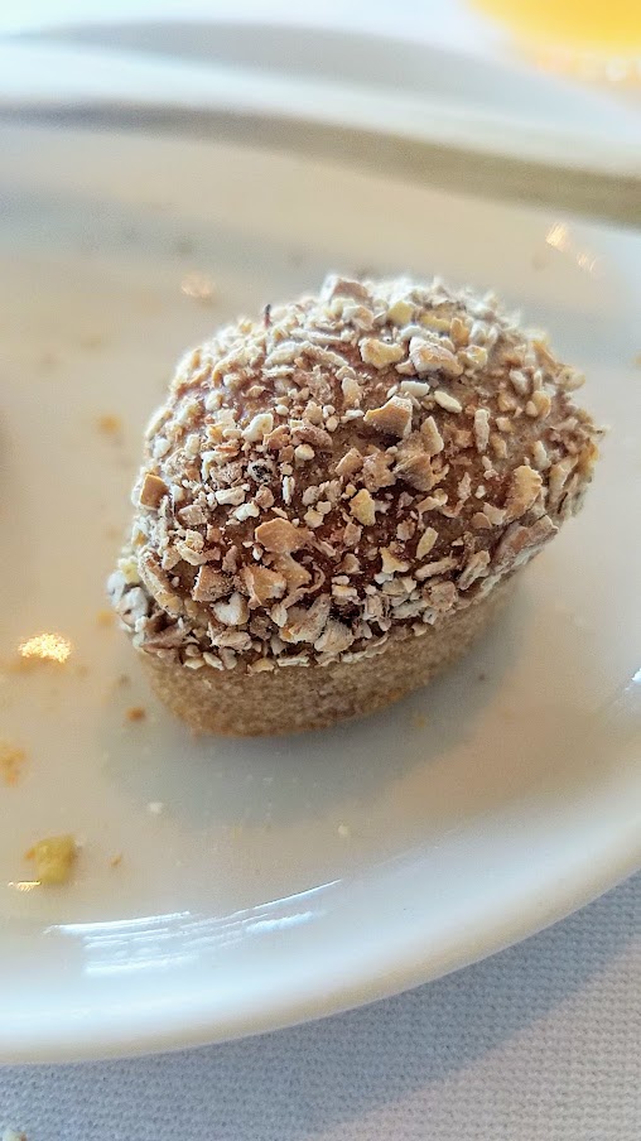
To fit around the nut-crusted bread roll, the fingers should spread 0.05 metres.
